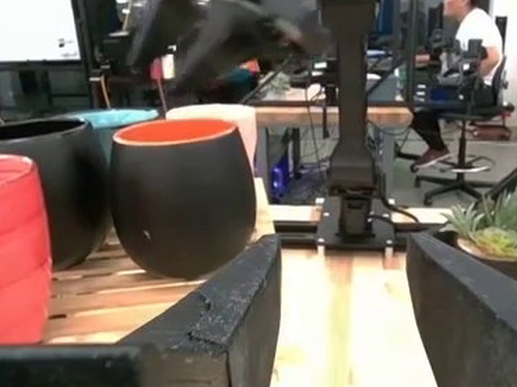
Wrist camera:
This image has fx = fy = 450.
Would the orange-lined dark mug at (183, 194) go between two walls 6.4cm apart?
no
